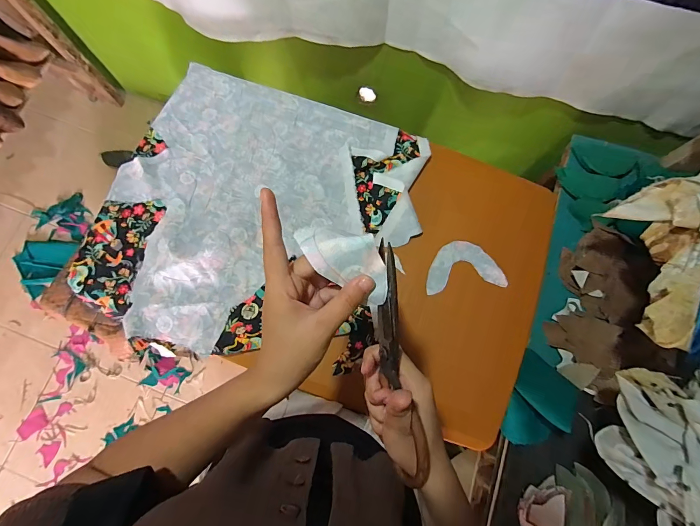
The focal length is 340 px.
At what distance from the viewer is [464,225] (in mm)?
597

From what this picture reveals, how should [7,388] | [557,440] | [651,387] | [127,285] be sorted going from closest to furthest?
[651,387] < [127,285] < [557,440] < [7,388]

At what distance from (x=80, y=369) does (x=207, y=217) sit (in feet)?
3.347

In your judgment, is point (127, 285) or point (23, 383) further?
point (23, 383)

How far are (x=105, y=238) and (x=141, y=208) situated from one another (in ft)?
0.244

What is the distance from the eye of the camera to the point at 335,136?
2.068 ft

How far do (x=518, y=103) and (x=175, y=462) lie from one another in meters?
0.927

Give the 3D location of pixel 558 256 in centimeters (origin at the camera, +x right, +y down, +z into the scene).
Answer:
(42.0, -1.2, 68.4)

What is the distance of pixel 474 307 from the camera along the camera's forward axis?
0.567 metres

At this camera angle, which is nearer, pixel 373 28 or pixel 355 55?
pixel 373 28

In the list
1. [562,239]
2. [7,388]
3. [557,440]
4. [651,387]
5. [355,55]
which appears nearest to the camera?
[651,387]

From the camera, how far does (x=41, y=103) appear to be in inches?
46.76

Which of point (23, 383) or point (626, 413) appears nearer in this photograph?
point (626, 413)

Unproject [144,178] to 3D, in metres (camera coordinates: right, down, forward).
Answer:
(-0.360, -0.148, 0.593)

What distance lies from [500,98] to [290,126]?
518 mm

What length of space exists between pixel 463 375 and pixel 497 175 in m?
0.346

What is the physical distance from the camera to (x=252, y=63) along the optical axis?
1.030m

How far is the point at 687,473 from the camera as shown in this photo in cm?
33.8

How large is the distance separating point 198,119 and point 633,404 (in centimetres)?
80.0

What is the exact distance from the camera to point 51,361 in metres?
1.183

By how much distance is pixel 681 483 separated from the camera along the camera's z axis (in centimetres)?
34.2

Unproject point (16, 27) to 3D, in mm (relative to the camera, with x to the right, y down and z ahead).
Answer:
(-1077, -759, 1097)

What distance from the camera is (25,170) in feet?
4.108
